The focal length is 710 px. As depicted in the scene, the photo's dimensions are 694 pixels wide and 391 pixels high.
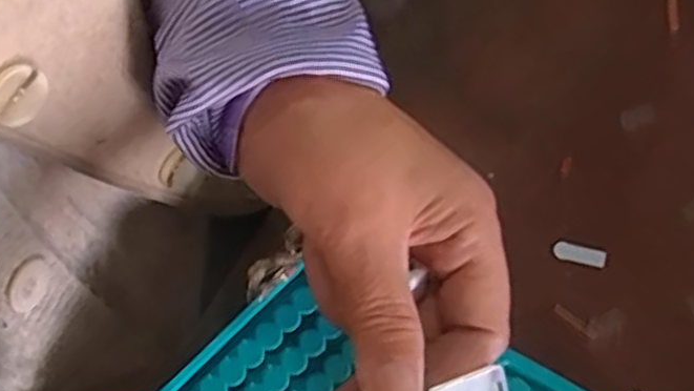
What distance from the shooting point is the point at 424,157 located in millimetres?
243

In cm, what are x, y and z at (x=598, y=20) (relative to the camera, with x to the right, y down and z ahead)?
(12.5, -8.7, 39.7)

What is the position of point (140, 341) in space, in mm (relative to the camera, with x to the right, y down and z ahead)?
(-114, 80, 373)

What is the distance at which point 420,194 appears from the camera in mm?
237

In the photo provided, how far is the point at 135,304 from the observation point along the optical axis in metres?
0.364

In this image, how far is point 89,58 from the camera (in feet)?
0.820

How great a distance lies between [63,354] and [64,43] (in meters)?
0.161

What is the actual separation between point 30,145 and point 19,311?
0.084 meters

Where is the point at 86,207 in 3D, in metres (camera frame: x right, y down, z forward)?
(-0.122, 0.005, 0.320)

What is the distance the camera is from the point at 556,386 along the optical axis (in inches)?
12.09

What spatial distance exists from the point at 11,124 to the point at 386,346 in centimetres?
14.7

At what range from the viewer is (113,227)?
1.110ft

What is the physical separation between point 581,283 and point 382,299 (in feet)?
0.503

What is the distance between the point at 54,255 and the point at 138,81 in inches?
3.66

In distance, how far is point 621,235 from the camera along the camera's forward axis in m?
0.354

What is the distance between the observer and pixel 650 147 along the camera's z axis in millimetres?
374

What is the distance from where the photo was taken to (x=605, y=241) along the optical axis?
35.3cm
